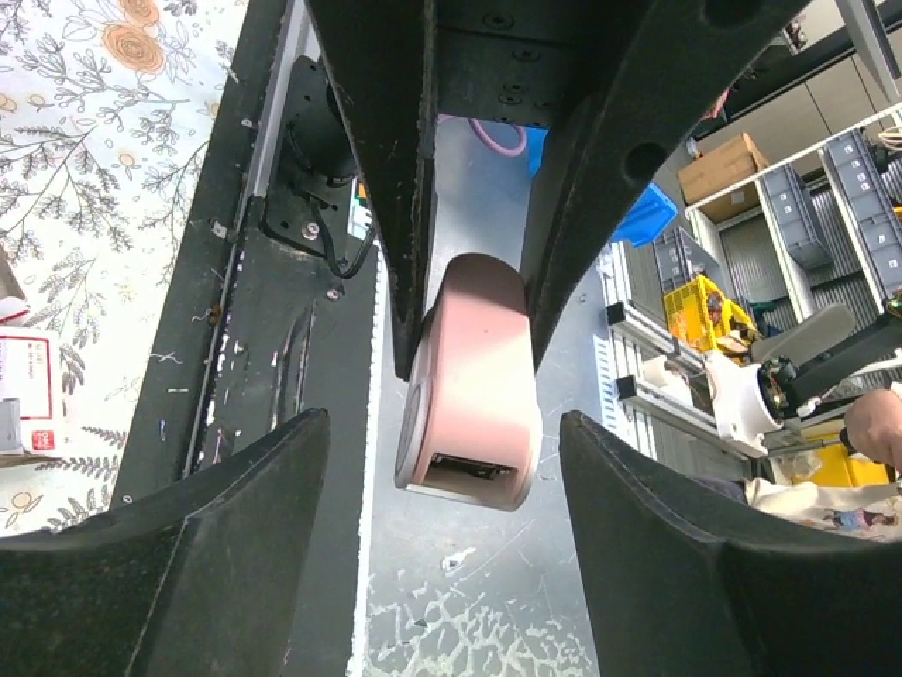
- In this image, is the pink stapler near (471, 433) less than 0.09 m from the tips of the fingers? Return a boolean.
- True
